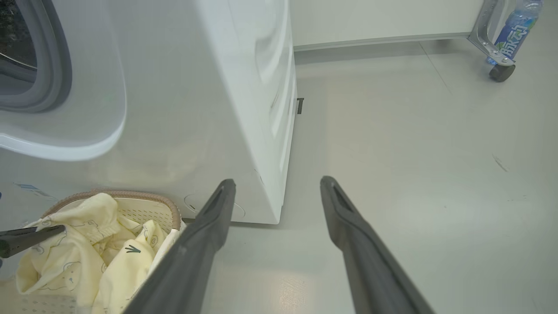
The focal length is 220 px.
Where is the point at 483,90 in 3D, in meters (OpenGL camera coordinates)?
(0.571, 0.181, -0.578)

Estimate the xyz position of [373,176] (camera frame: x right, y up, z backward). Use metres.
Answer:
(0.205, -0.046, -0.459)

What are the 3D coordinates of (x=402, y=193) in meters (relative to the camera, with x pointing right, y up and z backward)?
(0.246, -0.076, -0.425)

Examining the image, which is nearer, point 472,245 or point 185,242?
point 185,242

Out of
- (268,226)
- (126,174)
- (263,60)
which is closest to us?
(263,60)

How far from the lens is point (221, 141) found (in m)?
0.229

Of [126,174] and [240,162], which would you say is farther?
[126,174]

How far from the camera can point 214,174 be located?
28.5cm

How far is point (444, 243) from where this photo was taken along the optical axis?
0.354m

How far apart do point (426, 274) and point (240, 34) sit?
423mm

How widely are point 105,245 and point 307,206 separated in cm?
37.1

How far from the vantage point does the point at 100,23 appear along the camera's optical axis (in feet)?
0.530

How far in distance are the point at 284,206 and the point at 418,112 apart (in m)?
0.434

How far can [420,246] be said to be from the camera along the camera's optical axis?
358 mm

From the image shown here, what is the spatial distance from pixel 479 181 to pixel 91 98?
0.638m

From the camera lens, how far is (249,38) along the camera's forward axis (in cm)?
22.0

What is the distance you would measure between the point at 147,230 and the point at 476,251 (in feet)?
1.778

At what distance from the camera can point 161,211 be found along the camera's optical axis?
1.162ft

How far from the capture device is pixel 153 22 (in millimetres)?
143

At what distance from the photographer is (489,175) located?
418mm

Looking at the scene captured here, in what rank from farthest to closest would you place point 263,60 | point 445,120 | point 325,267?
point 445,120 → point 325,267 → point 263,60

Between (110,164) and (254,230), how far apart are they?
26.4 centimetres
